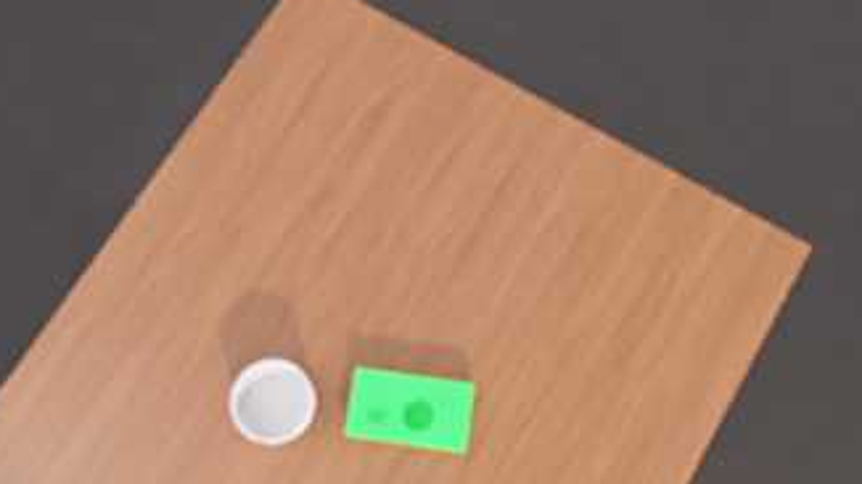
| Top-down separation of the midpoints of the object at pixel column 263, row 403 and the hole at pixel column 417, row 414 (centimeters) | 11 |
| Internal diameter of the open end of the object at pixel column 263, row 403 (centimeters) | 6 |
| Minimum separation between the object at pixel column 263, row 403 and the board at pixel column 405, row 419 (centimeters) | 3 |
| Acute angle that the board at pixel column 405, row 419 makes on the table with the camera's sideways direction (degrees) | 8 |
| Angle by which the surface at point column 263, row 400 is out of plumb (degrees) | 89 |
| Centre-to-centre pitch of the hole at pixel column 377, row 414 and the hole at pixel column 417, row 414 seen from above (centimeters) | 3 |
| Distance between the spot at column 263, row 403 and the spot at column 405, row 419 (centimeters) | 12 |
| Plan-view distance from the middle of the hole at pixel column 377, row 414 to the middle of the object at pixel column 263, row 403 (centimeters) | 8 |
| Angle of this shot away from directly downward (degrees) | 16 |
